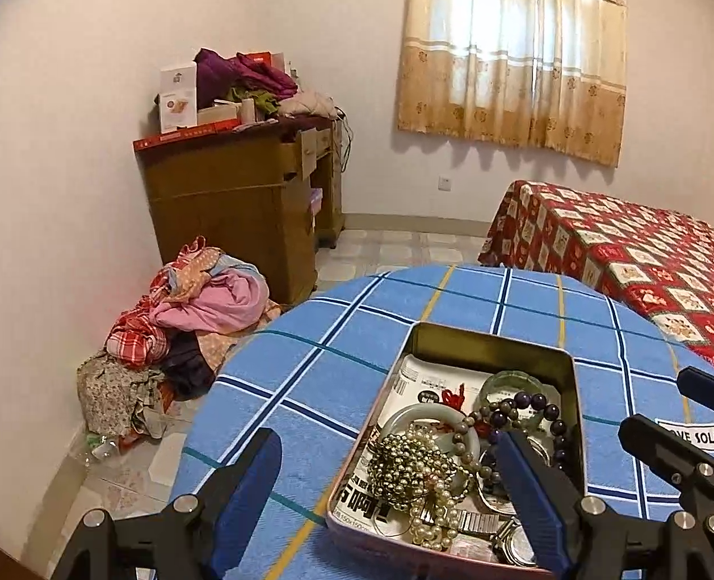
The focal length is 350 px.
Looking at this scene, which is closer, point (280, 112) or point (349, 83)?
point (280, 112)

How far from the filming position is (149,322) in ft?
3.160

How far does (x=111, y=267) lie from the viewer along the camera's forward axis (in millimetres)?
981

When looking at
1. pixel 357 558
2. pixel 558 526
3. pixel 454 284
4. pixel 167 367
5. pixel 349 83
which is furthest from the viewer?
pixel 349 83

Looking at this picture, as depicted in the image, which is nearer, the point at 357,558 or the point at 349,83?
the point at 357,558

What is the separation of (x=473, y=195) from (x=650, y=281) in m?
1.770

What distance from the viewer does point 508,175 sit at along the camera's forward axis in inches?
80.57

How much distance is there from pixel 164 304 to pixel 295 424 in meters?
0.951

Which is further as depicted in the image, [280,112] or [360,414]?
[280,112]

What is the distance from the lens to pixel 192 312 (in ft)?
3.355

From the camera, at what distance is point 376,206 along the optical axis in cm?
230.0

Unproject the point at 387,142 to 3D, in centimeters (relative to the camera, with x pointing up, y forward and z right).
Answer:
(93.9, 206.5, 17.6)

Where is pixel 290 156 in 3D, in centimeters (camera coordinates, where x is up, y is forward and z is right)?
(44.0, 108.0, -22.0)

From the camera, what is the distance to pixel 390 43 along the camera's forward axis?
1728 millimetres

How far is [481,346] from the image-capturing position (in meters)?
0.293

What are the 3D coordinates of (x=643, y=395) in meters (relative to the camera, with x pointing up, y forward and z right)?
(-0.096, 0.254, 0.289)

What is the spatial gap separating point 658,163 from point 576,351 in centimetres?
251.0

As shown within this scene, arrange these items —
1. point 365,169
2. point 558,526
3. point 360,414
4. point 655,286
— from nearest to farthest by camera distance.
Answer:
1. point 558,526
2. point 360,414
3. point 655,286
4. point 365,169

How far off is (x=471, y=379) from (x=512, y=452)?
21.6 centimetres

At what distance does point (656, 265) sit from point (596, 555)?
2.633 feet

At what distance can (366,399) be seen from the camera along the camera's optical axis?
0.276 meters

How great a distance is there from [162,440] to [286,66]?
6.150 ft

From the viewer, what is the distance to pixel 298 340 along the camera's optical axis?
34.0 cm
